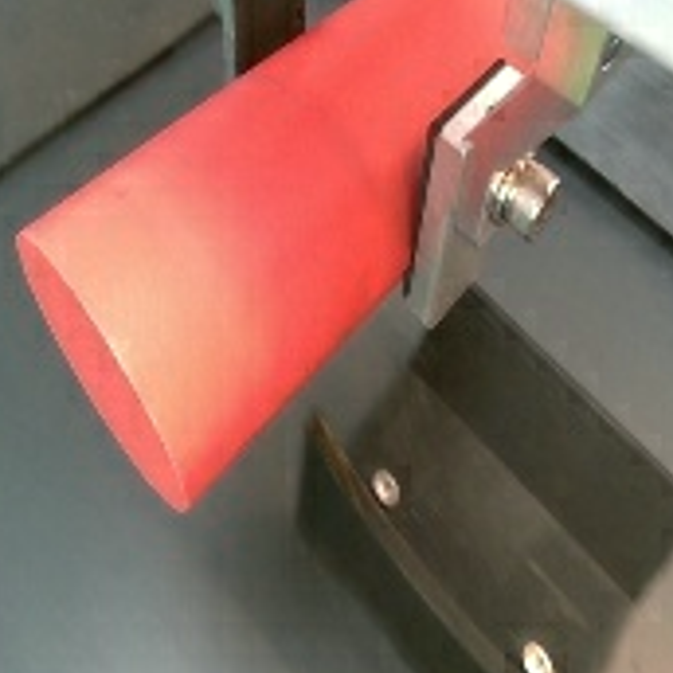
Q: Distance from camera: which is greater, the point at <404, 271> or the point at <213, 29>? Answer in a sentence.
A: Comparing the point at <213, 29> and the point at <404, 271>, the more distant object is the point at <213, 29>.
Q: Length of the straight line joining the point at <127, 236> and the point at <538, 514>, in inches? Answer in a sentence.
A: The distance from the point at <127, 236> to the point at <538, 514> is 8.3 in.
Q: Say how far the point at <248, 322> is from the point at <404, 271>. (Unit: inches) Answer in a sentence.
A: distance from the point at <248, 322> to the point at <404, 271> is roughly 1.9 in
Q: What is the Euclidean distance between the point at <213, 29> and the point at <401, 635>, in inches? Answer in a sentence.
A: Taking depth into account, the point at <213, 29> and the point at <401, 635> are 11.4 in apart.
